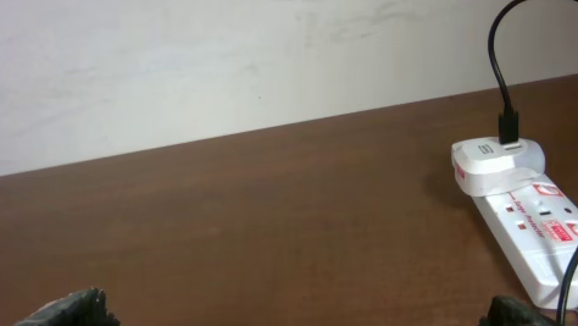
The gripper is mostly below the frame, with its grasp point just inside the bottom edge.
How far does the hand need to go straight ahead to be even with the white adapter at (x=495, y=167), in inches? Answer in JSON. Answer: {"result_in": 9.0}
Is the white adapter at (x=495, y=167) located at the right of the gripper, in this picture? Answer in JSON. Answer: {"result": true}
